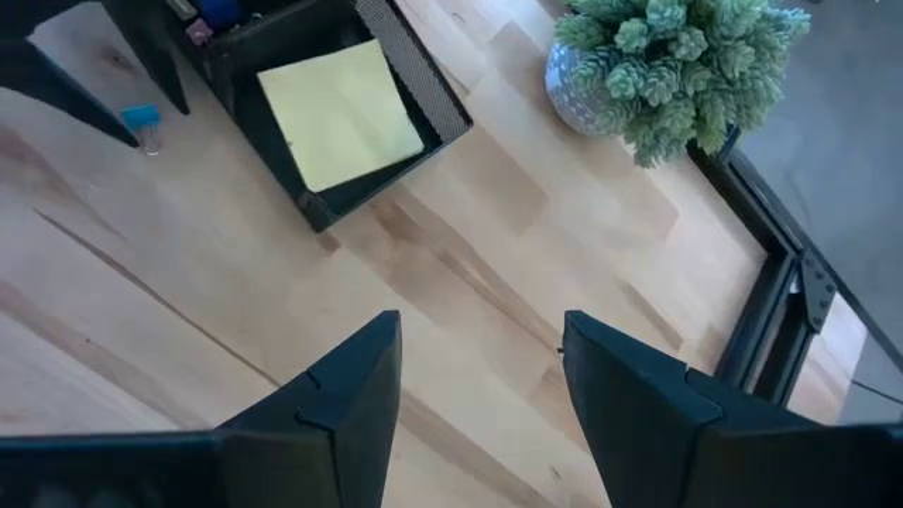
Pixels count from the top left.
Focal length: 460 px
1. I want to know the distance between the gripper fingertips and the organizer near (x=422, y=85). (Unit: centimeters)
roughly 23.6 centimeters
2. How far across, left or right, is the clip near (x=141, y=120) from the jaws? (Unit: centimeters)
Looks like 17.9 centimeters to the left.
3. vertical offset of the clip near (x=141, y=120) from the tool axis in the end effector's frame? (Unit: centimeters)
The up/down offset of the clip near (x=141, y=120) from the tool axis, in the tool frame, is 3.6 centimeters up.
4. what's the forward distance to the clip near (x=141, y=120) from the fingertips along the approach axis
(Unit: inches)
About 6.4 inches, forward only.
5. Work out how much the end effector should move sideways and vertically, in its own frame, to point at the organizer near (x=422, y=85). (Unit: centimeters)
Move 2.8 centimeters to the left and 5.3 centimeters up.
